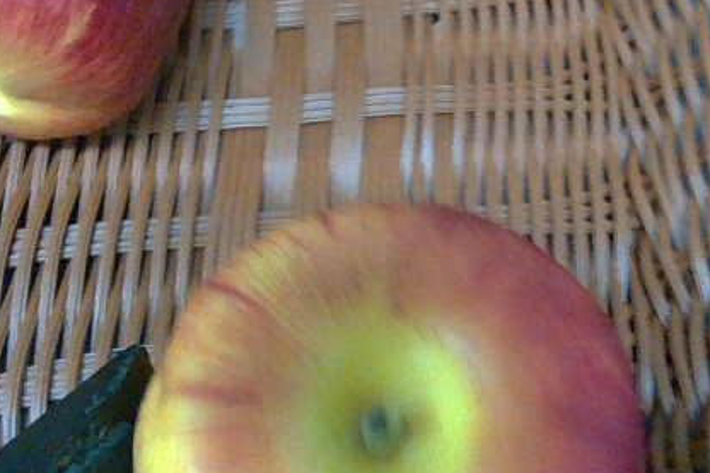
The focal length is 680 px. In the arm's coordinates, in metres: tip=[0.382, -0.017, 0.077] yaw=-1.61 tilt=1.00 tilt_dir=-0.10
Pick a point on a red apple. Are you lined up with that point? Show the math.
Red apple: pixel (389, 427)
Going straight down, the gripper lands at: (431, 357)
Offset right in the picture ≈ -0.008 m
Offset up in the picture ≈ -0.013 m
Picture right, in the arm's axes = (cos(yaw), sin(yaw)) = (cos(-1.61), sin(-1.61)) = (-0.039, -0.999)
Picture up, in the arm's axes = (-sin(yaw), cos(yaw)) = (0.999, -0.039)
Move = offset right * picture right + offset up * picture up = -0.008 * (-0.039, -0.999) + (-0.013) * (0.999, -0.039) = (-0.013, 0.008) m
Goal = tip + move = (0.382, -0.017) + (-0.013, 0.008) = (0.369, -0.009) m
Length of the move = sqrt((-0.013)^2 + 0.008^2) = 0.015 m
Lined up (within 0.02 m)? 0.015 < 0.02, so yes
